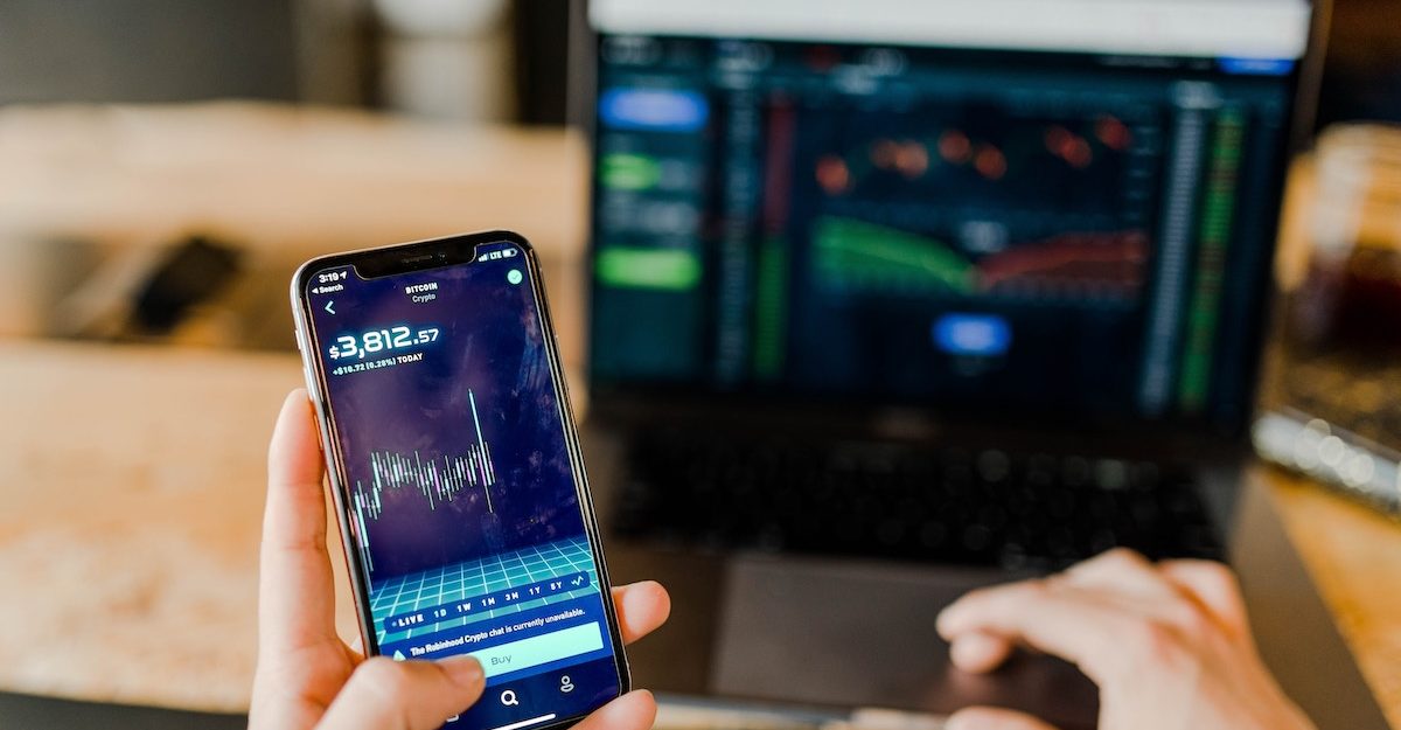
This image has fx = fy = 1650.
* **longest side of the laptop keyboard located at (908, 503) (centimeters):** 27.0
